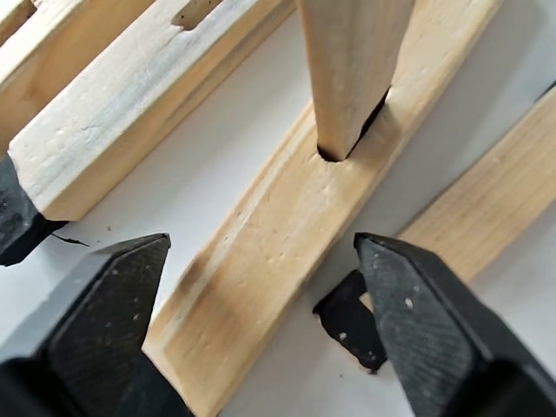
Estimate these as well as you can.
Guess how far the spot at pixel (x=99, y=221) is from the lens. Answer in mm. Its depth is about 129mm.
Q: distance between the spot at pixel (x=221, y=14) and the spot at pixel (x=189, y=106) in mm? Roughly 40mm in a straight line.
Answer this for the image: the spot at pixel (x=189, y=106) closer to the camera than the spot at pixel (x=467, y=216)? no
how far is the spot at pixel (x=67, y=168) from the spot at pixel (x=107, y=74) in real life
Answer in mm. That's roughly 44mm.
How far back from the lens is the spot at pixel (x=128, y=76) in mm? Estimated at 113mm.
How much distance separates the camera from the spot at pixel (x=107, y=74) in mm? Looks like 114mm.
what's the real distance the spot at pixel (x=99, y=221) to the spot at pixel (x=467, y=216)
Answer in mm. Around 161mm, point to point.
